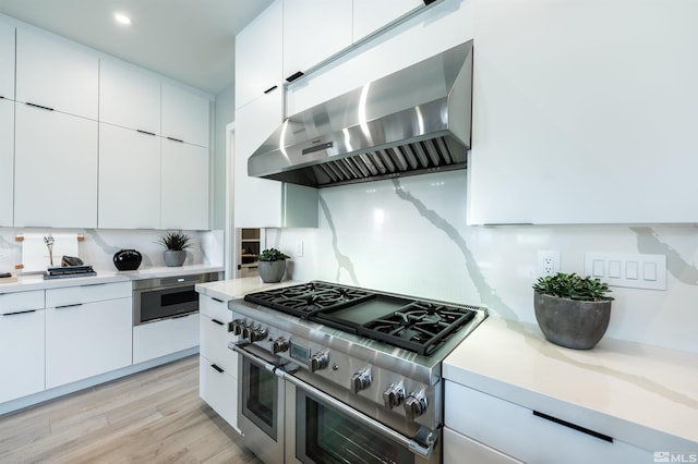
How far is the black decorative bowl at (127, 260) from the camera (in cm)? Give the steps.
Edges: (112, 260), (142, 260)
Physical span ≈ 29.5 cm
Span in pixels = 142 − 112 = 30 px
Focal length ≈ 270 px
Depth = focal length × physical span ÷ span in pixels = 270 × 29.5 ÷ 30 = 265.5 cm
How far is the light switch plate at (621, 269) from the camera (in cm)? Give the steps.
Edges: (585, 268), (666, 273)
Physical span ≈ 29.7 cm
Span in pixels = √((666 − 585)² + (273 − 268)²) = 81 px
Depth = focal length × physical span ÷ span in pixels = 270 × 29.7 ÷ 81 = 99.0 cm
